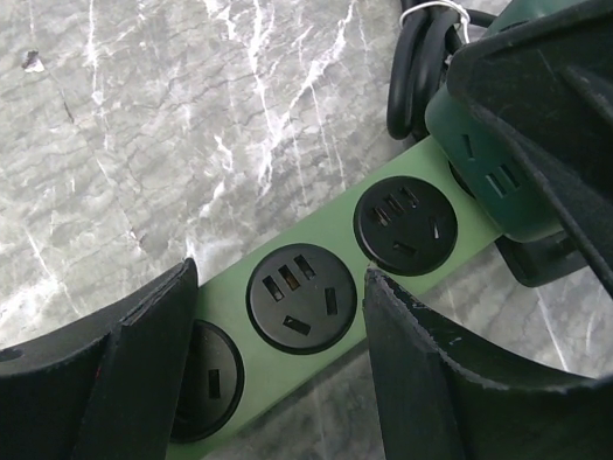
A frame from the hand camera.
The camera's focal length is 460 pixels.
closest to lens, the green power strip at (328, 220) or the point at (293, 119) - the green power strip at (328, 220)
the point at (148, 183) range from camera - 0.199 m
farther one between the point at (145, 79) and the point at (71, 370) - the point at (145, 79)
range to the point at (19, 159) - 0.196 m
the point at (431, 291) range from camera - 0.197 m
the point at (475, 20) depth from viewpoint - 0.244 m
